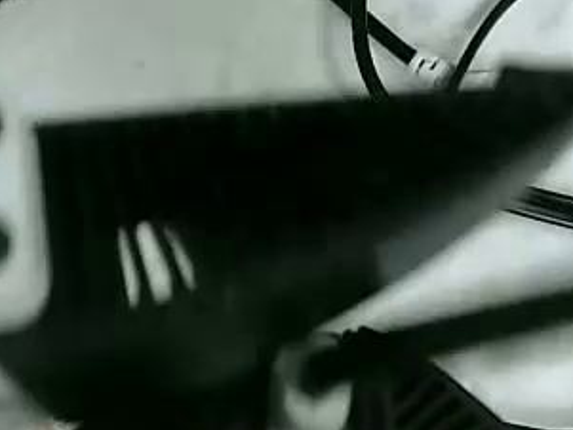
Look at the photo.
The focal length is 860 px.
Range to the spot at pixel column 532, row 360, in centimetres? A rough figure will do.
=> 24 centimetres
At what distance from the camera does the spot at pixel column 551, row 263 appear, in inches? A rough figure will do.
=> 10 inches
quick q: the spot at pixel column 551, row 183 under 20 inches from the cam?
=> yes
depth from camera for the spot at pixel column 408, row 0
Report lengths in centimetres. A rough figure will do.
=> 27 centimetres
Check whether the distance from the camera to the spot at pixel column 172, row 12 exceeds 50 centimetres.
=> no
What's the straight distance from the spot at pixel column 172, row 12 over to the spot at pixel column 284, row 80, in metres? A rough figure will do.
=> 0.04 metres
